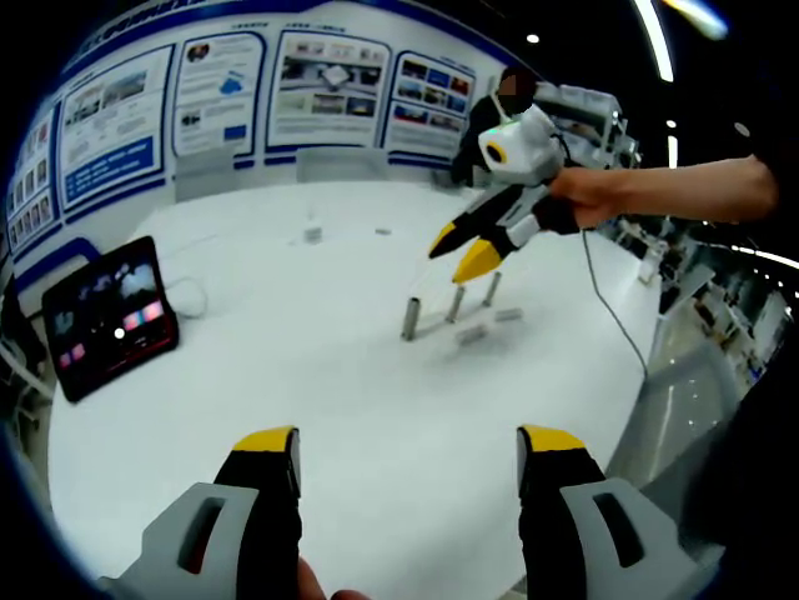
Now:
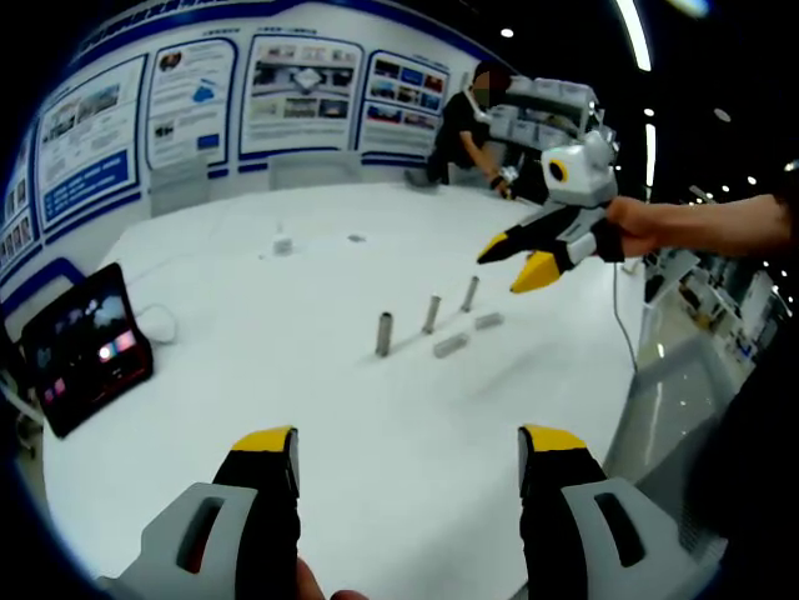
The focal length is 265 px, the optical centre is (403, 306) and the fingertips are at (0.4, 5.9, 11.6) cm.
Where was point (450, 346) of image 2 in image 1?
[470, 337]
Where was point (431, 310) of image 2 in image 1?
[455, 301]
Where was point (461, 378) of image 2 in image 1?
[479, 366]
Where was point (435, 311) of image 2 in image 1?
[458, 302]
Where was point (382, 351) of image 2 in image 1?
[407, 336]
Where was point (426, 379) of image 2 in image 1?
[443, 369]
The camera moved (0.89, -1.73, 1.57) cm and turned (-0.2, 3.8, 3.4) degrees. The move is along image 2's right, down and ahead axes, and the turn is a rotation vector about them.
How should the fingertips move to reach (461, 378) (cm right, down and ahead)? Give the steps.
Same point in image 1: (479, 366)
Lens distortion: small
Corrected for the turn = (479, 366) rotated by (0.2, -3.8, -3.4) degrees = (464, 360)
Shift in y = 360 − 378 = -18 px
Pixels from centre = 360 − 306 = 54 px
Depth = (focal length × move down − pixels from centre × move ahead) ÷ shift = (265 × (-1.73) − 54 × 1.57) ÷ (-18) = (-458.45 − 84.78) ÷ (-18) = -543.23 ÷ (-18) = 30.2 cm
Right of the camera ≈ 6.8 cm
Down from the camera ≈ 8.5 cm
Offset = (right, down, depth) − fingertips = (6.8, 8.5, 30.2) − (0.4, 5.9, 11.6) = (6.4, 2.6, 18.6) cm
Would closing now pinch that exact spot? no
